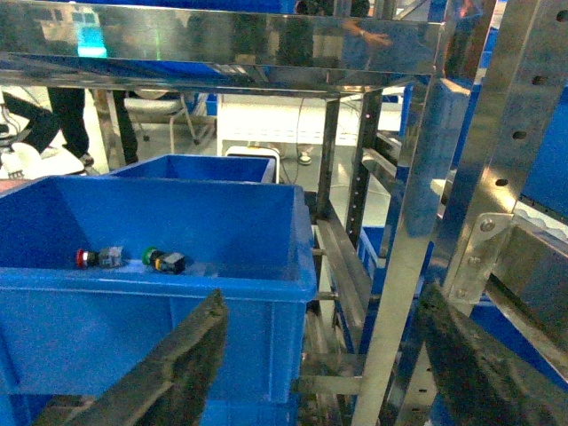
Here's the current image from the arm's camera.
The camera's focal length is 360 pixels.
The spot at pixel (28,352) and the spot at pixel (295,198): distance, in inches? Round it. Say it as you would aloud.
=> Sixteen inches
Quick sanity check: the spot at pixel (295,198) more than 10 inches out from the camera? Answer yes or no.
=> Yes
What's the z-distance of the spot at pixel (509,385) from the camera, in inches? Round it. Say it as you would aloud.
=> Three inches
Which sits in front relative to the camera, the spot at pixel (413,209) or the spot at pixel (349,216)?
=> The spot at pixel (413,209)
